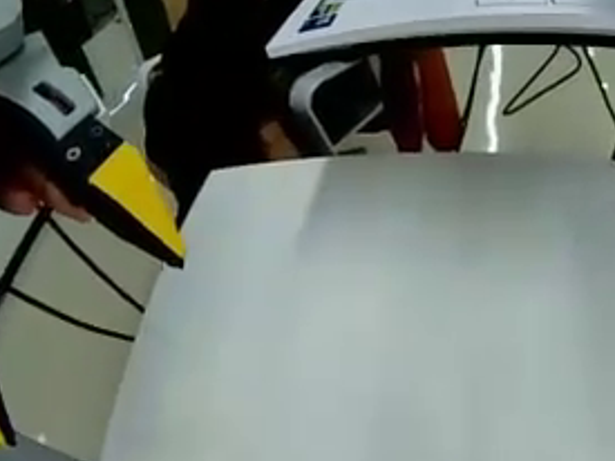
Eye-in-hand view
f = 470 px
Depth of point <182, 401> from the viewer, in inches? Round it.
about 10 inches
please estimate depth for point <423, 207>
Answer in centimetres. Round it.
about 31 centimetres
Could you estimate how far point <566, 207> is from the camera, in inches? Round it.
about 11 inches
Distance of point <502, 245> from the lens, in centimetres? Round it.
about 27 centimetres
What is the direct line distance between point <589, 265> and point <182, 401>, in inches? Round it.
about 10 inches
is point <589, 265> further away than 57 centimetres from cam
no
